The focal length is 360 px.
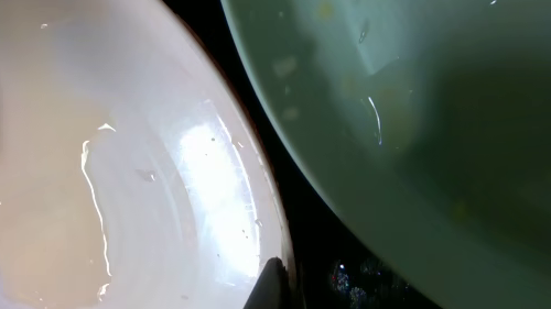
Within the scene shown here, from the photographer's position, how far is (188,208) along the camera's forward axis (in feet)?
0.337

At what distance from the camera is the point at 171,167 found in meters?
0.101

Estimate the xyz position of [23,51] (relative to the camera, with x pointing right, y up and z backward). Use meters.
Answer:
(-0.071, 0.029, -0.102)

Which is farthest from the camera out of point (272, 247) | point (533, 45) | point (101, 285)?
point (101, 285)

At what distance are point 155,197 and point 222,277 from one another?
0.100 ft

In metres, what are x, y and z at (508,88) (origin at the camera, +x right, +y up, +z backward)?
(0.047, 0.013, -0.071)

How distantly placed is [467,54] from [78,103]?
10.1 cm

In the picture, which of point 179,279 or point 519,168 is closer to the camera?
point 519,168

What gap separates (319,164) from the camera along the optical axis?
8.2 cm

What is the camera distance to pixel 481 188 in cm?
7.7

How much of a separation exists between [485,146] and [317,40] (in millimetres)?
43

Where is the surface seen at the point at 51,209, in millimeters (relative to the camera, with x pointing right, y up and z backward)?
(-75, -18, -120)

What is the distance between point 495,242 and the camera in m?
0.078

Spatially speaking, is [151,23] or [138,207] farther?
[138,207]

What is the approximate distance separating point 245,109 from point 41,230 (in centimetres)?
9.0

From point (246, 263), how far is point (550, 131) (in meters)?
0.079

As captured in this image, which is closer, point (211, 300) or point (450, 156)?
point (450, 156)

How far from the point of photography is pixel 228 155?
0.303 ft

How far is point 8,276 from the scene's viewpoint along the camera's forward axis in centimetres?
13.5

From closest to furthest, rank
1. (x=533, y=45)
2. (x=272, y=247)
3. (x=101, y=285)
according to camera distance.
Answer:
(x=533, y=45) < (x=272, y=247) < (x=101, y=285)

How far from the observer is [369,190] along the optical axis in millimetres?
82

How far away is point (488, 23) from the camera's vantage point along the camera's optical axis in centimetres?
6.8

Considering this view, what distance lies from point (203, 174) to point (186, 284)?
0.038 metres
